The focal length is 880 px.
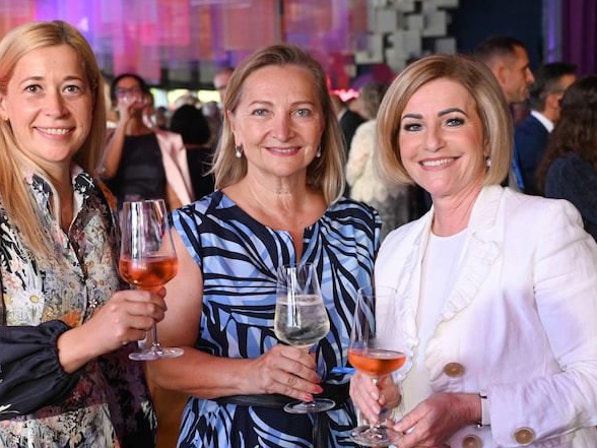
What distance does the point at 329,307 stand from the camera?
6.66 feet

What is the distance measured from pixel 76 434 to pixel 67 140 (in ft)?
1.98

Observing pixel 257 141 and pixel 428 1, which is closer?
pixel 257 141

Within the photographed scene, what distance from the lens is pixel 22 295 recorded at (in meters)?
1.68

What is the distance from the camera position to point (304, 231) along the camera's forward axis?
2161 mm

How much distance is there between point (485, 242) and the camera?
1804 millimetres

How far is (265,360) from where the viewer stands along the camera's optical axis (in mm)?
1808

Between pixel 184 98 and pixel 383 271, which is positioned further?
pixel 184 98

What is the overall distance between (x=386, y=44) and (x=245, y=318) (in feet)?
41.7

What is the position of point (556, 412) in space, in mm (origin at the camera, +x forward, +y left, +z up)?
(1634, -472, -346)

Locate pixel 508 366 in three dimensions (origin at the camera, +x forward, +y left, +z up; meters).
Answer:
(1.75, -0.41, -0.28)

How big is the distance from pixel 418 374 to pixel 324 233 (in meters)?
0.48

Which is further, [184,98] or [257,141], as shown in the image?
[184,98]

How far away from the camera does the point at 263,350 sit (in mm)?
2012

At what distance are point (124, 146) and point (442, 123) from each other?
11.9 feet

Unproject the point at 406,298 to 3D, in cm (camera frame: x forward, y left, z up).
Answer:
(188, -23, -16)

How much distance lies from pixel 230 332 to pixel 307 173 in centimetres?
50

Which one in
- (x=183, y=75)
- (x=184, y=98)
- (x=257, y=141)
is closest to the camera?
(x=257, y=141)

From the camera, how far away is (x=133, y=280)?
165cm

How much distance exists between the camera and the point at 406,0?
13.4 m

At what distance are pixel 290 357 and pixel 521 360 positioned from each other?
45 cm

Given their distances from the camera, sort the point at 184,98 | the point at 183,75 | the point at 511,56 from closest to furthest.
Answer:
the point at 511,56 → the point at 184,98 → the point at 183,75

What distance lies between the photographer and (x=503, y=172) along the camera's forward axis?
1886mm
